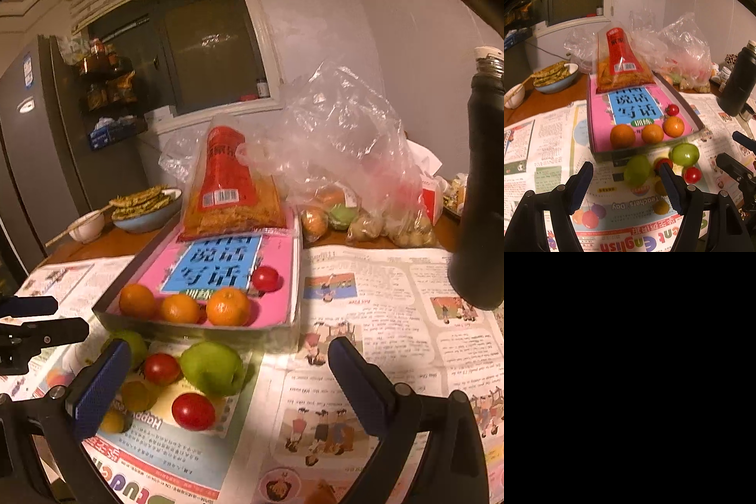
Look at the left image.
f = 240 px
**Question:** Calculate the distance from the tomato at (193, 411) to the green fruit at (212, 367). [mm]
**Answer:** It's about 36 mm.

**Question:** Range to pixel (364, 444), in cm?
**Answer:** Somewhere near 11.2 cm.

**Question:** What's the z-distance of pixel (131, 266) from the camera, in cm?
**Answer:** Close to 30.6 cm.

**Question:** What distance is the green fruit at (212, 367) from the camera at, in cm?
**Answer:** Approximately 15.8 cm.

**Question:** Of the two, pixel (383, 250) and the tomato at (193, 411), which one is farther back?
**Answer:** Pixel (383, 250), it's more distant.

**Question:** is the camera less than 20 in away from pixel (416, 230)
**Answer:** yes

